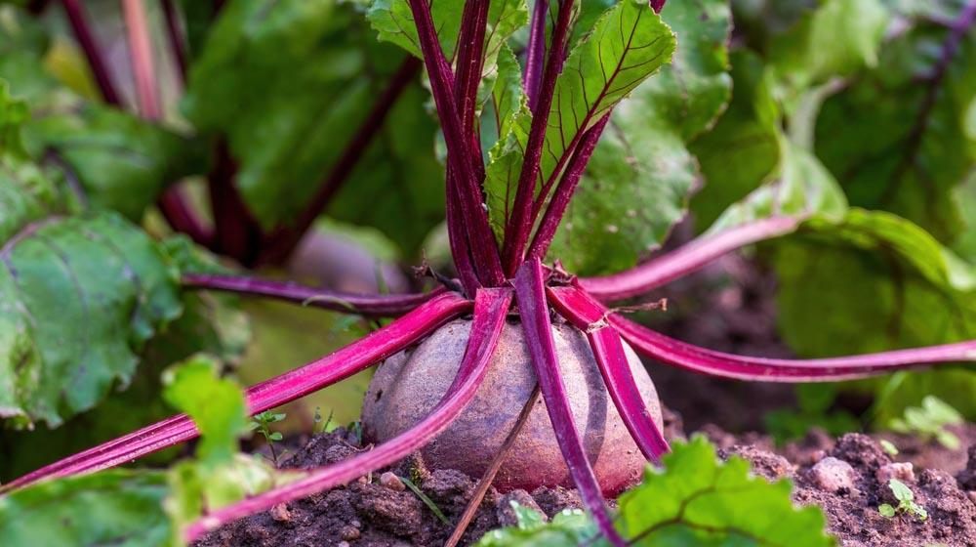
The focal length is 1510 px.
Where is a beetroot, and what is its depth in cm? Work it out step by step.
Location: (503, 407)
Edges: (371, 387), (661, 425)
Span in pixels = sqrt((661 - 371)^2 + (425 - 387)^2) = 292 px
Physical span ≈ 8.5 cm
Distance from the camera = focal length * physical span / span in pixels = 1510 * 8.5 / 292 = 44.0 cm
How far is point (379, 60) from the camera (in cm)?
66.9
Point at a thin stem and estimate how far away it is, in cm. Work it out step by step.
Location: (402, 441)
Edges: (188, 541), (510, 301)
Span in pixels = sqrt((510 - 188)^2 + (541 - 301)^2) = 402 px
Physical span ≈ 10.6 cm
Distance from the camera = focal length * physical span / span in pixels = 1510 * 10.6 / 402 = 39.8 cm
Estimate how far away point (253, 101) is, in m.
0.667
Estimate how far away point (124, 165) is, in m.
0.644
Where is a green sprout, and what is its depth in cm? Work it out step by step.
Location: (929, 422)
Edges: (892, 419), (961, 422)
Span in pixels = sqrt((961 - 892)^2 + (422 - 419)^2) = 69 px
Physical span ≈ 2.6 cm
Distance from the camera = focal length * physical span / span in pixels = 1510 * 2.6 / 69 = 56.9 cm
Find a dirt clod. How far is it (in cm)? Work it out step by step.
Location: (760, 461)
Edges: (719, 449), (792, 473)
Span in pixels = sqrt((792 - 719)^2 + (473 - 449)^2) = 77 px
Physical span ≈ 2.3 cm
Distance from the camera = focal length * physical span / span in pixels = 1510 * 2.3 / 77 = 45.1 cm
